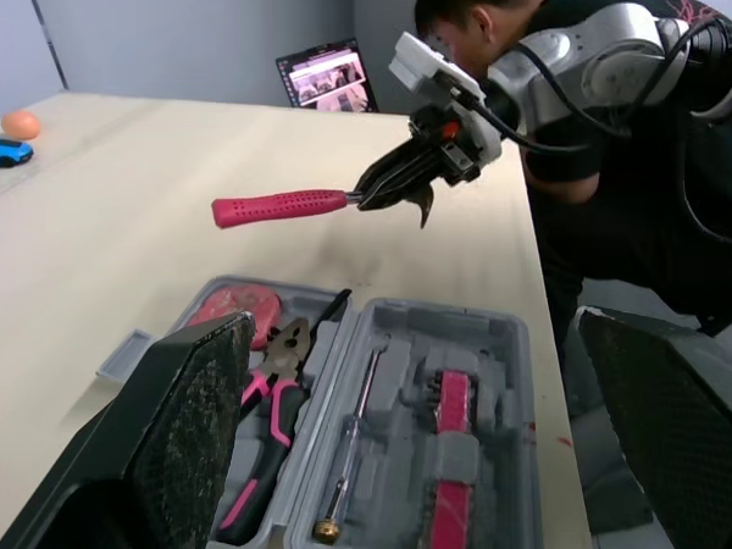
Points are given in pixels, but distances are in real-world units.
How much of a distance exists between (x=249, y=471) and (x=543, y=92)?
1.007ft

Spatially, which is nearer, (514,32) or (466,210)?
(466,210)

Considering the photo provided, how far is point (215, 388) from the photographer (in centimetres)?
8.0

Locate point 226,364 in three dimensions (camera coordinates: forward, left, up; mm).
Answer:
(86, 25, -16)

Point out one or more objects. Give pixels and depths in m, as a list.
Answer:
- laptop (330, 76): 1.102 m

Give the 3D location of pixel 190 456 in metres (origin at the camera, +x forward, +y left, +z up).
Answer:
(0.069, 0.025, -0.027)

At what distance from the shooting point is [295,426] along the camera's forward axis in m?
0.27

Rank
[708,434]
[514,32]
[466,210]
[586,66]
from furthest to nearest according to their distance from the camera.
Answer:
[514,32], [466,210], [586,66], [708,434]

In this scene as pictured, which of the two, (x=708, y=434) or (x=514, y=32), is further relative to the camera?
(x=514, y=32)

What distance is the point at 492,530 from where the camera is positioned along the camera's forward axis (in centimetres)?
23.0

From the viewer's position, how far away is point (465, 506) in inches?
9.07

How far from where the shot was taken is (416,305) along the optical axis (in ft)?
1.14

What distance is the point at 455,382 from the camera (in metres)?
0.29

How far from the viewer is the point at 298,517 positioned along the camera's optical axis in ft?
0.74

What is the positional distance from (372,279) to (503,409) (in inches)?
6.33

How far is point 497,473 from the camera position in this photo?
25.2cm

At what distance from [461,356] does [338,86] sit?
0.96 m

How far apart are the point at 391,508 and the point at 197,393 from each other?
0.650 feet
